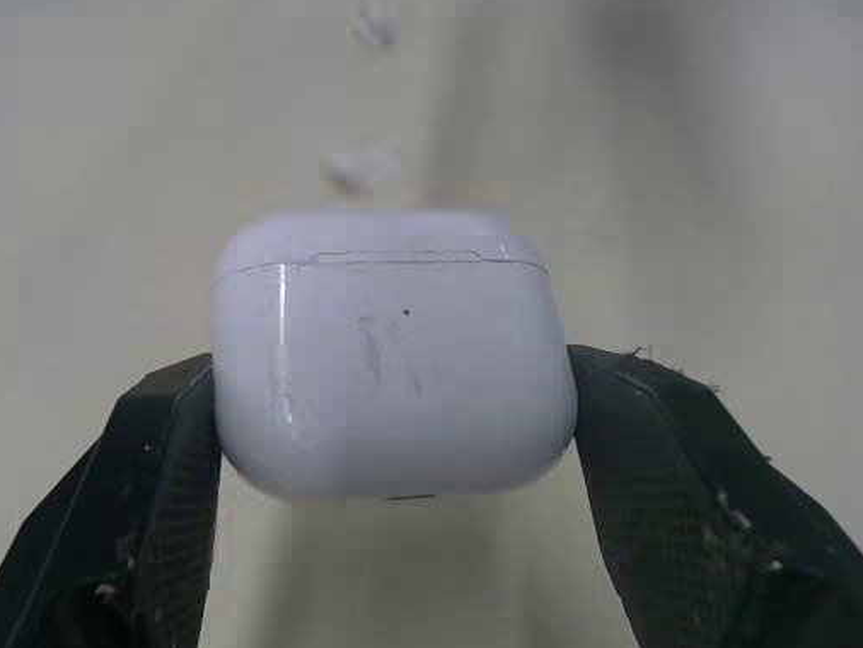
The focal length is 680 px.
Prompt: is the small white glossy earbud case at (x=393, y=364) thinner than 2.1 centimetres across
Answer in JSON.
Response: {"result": false}

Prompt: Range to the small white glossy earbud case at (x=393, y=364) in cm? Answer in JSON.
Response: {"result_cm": 8.5}

